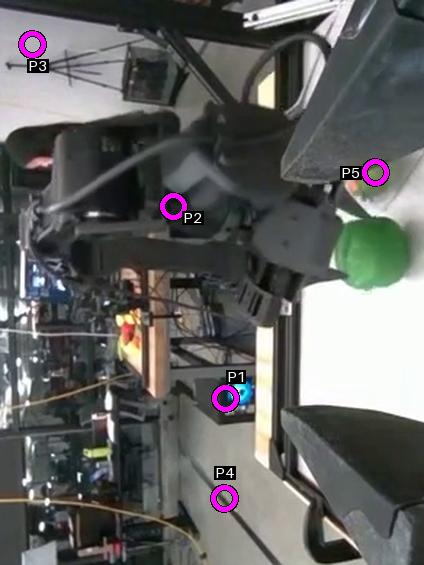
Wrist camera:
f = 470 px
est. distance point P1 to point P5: 5.7 feet
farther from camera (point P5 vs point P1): point P1
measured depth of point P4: 11.1 feet
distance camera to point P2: 1.2 feet
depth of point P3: 16.1 feet
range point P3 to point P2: 17.6 feet
